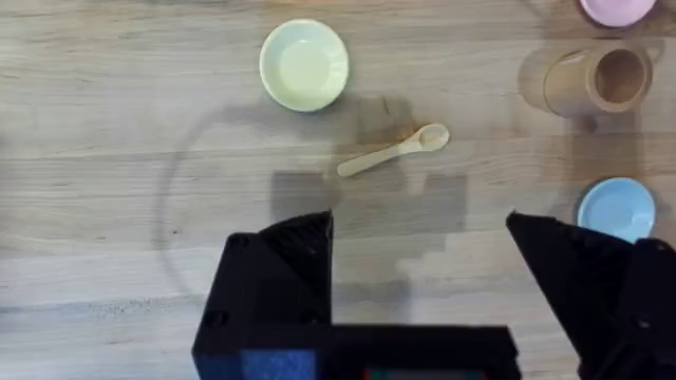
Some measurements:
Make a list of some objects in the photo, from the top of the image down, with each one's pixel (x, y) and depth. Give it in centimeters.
- pale green bowl: [303, 64], 35.2 cm
- wooden cup: [611, 76], 34.5 cm
- wooden spoon: [430, 137], 36.8 cm
- light blue bowl: [619, 207], 38.9 cm

